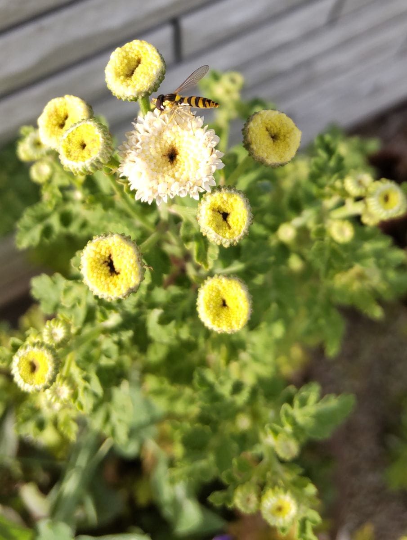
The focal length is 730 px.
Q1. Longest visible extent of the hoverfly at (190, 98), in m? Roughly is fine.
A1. Best guess, 0.01 metres.

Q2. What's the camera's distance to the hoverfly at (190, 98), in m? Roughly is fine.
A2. It's roughly 0.12 metres from the lens.

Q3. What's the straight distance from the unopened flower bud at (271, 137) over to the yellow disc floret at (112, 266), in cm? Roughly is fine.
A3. Straight line: 3 centimetres.

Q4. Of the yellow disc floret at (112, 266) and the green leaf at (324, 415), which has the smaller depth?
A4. The yellow disc floret, I think.

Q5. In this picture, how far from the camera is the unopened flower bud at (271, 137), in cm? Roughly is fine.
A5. Maybe 11 centimetres.

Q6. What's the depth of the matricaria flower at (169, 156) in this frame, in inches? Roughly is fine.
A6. Looks like 4 inches.

